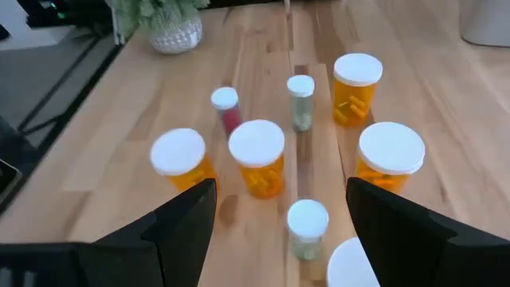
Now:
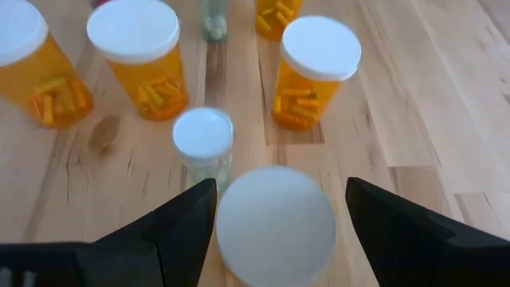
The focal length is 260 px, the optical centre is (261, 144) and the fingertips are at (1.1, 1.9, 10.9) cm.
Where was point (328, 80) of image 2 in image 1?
[398, 174]
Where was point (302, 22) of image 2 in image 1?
[375, 127]
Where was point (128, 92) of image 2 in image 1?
[244, 177]
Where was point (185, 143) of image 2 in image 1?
[296, 226]
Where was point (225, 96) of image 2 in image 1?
[314, 177]
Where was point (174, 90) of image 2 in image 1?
[275, 175]
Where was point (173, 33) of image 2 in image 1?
[282, 147]
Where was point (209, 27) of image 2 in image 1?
[298, 123]
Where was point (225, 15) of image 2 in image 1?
[310, 112]
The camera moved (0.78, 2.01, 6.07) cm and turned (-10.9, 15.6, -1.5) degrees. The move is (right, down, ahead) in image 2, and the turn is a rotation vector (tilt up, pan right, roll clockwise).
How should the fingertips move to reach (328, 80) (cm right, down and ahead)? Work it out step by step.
Match in image 1: (398, 174)
Lens distortion: small
With the camera's turn undone = (398, 174) rotated by (10.9, -15.6, 1.5) degrees = (317, 126)
Shift in y = 126 - 80 = 46 px
Pixels from centre = 126 - 144 = -18 px
Depth = (focal length * move down - pixels from centre * move ahead) / shift = (260 * 2.01 - (-18) * 6.07) / 46 = (522.6 - (-109.26)) / 46 = 631.86 / 46 = 13.7 cm
Right of the camera = (x - centre x) * depth / focal length = (328 - 261) * 13.7 / 260 = 3.5 cm
Down from the camera = (y - centre y) * depth / focal length = (80 - 144) * 13.7 / 260 = -3.4 cm
From the fingertips = (right, down, depth) - fingertips = (3.5, -3.4, 13.7) - (1.1, 1.9, 10.9) = (2.4, -5.3, 2.8) cm
Would closing now pinch that exact spot? no
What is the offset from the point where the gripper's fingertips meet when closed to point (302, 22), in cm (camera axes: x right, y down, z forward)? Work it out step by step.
Match in image 1: (375, 127)
Lens distortion: small
With the camera's turn undone = (375, 127) rotated by (10.9, -15.6, 1.5) degrees = (301, 81)
Shift in y = 81 - 22 = 59 px
Pixels from centre = 81 - 144 = -63 px
Depth = (focal length * move down - pixels from centre * move ahead) / shift = (260 * 2.01 - (-63) * 6.07) / 59 = (522.6 - (-382.41)) / 59 = 905.01 / 59 = 15.3 cm
Right of the camera = (x - centre x) * depth / focal length = (302 - 261) * 15.3 / 260 = 2.4 cm
Down from the camera = (y - centre y) * depth / focal length = (22 - 144) * 15.3 / 260 = -7.2 cm
From the fingertips = (right, down, depth) - fingertips = (2.4, -7.2, 15.3) - (1.1, 1.9, 10.9) = (1.3, -9.1, 4.4) cm
Would closing now pinch that exact spot? no
